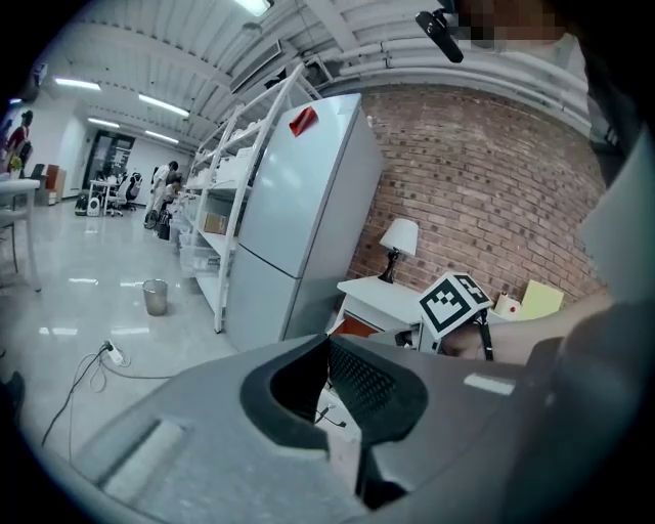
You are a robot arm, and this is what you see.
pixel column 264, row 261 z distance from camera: 67.8 cm
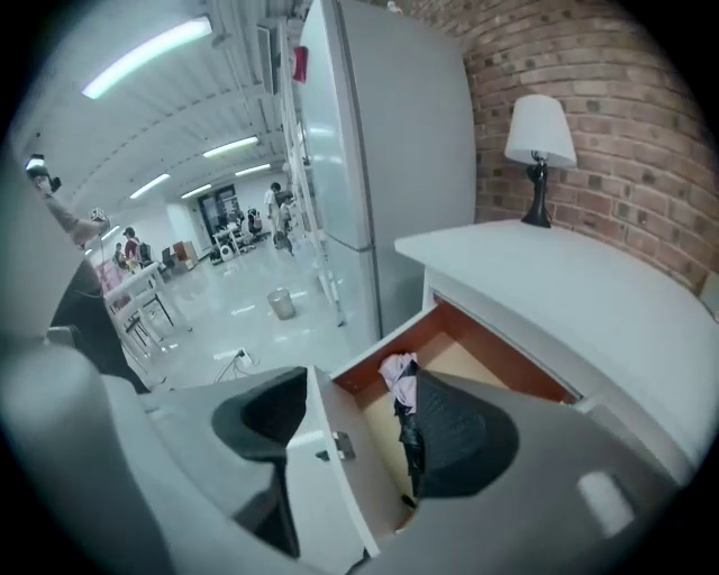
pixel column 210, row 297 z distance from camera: 196.1 cm
